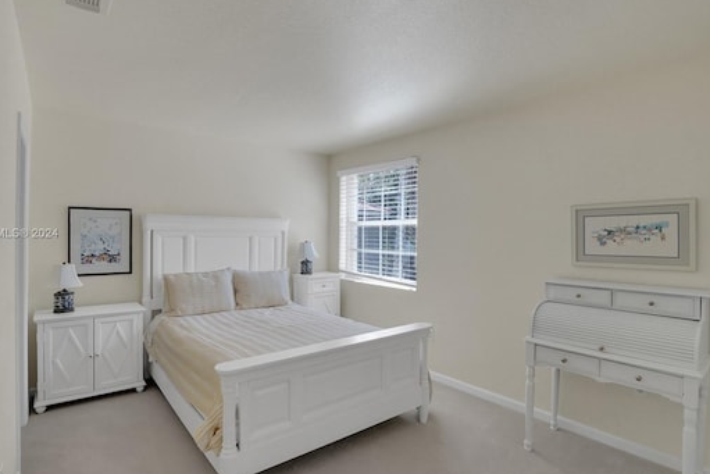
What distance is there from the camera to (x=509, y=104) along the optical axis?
3.25 metres

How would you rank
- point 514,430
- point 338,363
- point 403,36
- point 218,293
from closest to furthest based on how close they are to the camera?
point 403,36 < point 338,363 < point 514,430 < point 218,293

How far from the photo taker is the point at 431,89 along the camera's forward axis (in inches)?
114

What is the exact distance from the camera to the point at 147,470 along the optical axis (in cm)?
227

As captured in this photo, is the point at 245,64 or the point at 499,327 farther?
the point at 499,327

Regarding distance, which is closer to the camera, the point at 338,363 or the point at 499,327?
the point at 338,363

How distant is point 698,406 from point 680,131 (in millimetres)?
1576

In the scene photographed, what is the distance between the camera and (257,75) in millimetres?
2593

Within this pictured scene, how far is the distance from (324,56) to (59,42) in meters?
1.48

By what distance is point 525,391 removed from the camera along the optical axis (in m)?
3.02

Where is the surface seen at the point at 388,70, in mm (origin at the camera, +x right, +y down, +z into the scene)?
(204, -1065, 2553)

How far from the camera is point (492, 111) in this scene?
3.42 m

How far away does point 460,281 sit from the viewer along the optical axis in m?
3.72

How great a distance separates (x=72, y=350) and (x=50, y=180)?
146 cm

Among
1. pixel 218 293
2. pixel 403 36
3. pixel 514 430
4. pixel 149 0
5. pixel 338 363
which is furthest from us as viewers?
pixel 218 293

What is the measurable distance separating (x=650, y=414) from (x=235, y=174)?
13.4 feet

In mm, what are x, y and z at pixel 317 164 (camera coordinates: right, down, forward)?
(-500, -934, 5099)

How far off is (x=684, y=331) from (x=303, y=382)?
2126mm

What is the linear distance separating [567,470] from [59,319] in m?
3.70

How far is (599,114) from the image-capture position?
9.45 ft

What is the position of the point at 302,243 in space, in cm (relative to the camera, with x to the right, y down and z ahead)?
(-66, 8, 480)

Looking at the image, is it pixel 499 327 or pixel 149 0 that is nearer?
pixel 149 0

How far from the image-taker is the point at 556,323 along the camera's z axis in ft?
9.01
